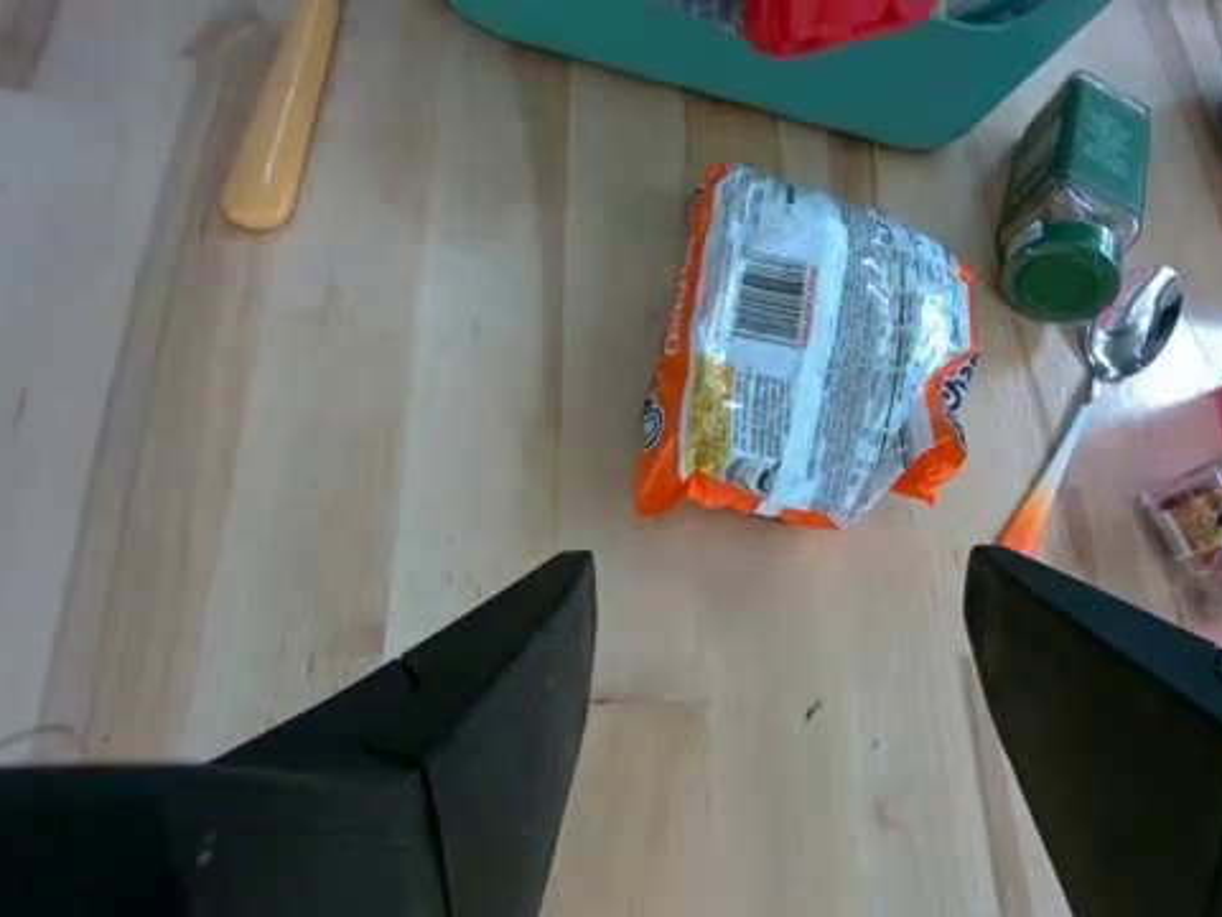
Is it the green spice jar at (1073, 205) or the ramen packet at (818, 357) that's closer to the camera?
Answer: the ramen packet
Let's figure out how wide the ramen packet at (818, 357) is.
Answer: 10.5 cm
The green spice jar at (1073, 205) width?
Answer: 5.7 cm
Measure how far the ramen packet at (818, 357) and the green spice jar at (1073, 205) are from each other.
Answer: 14.0 cm
